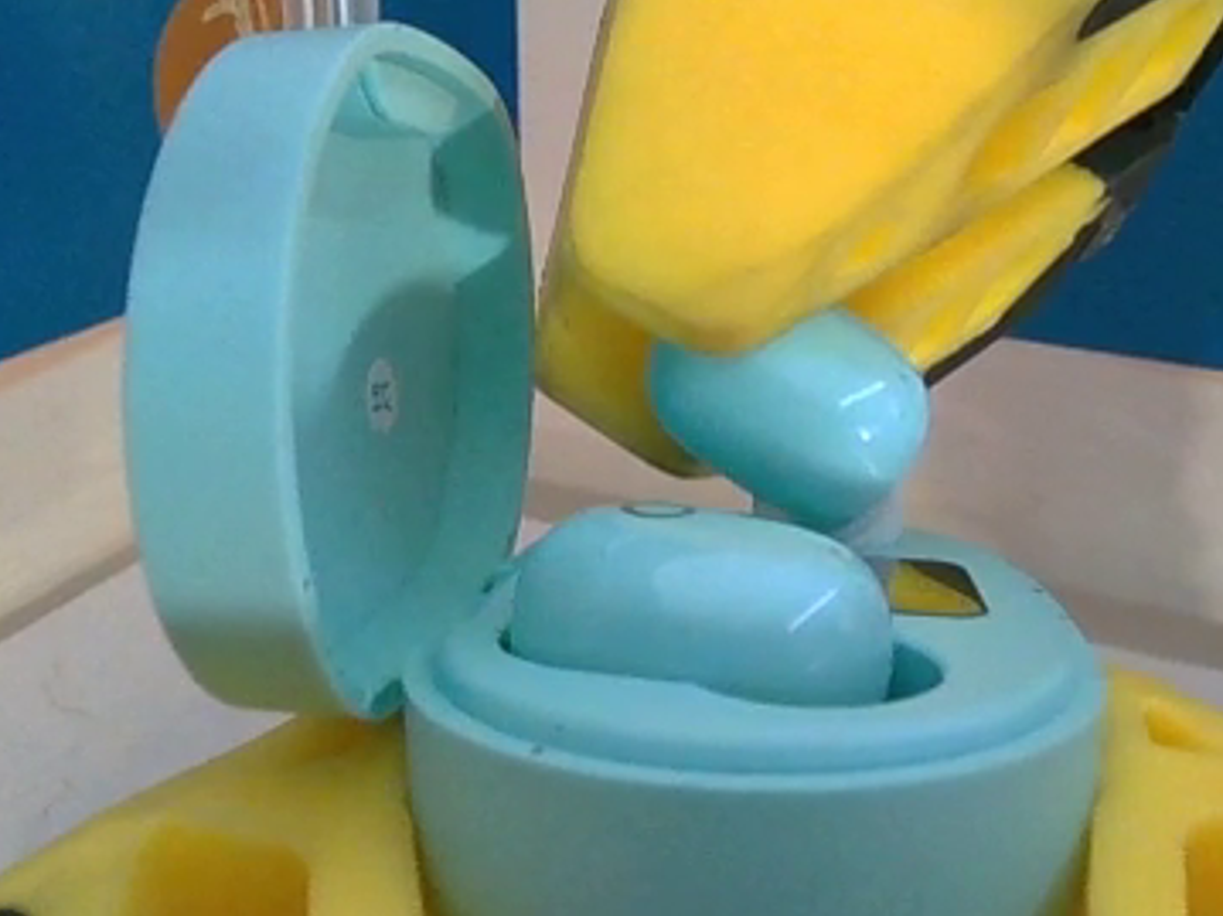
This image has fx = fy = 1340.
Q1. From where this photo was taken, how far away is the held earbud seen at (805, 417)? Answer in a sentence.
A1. Its depth is about 9.2 cm.

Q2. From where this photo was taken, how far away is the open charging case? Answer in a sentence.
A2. Its depth is about 6.6 cm.

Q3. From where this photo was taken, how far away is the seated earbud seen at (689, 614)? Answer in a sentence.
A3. Its depth is about 7.4 cm.

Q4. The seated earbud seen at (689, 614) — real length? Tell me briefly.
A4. Somewhere around 2.2 cm.

